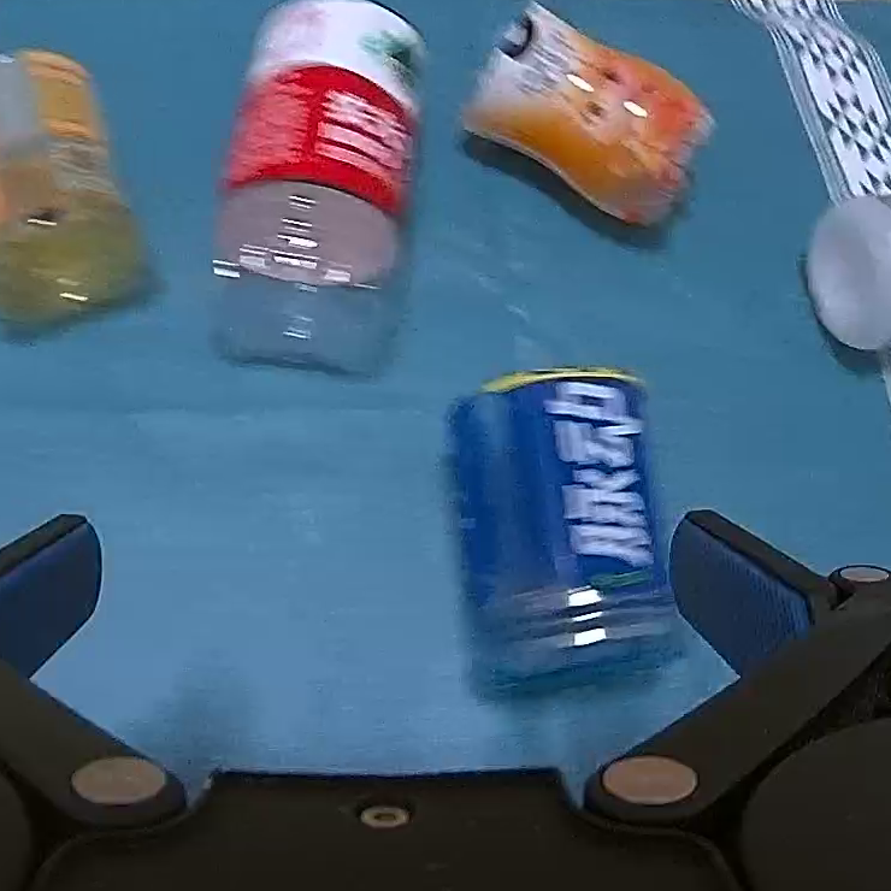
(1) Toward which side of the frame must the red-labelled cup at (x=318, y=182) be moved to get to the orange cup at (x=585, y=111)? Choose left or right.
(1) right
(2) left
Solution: 1
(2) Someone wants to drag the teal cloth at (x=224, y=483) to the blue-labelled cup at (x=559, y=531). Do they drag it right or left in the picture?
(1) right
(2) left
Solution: 1
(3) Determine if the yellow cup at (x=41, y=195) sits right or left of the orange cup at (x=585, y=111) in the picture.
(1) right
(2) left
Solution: 2
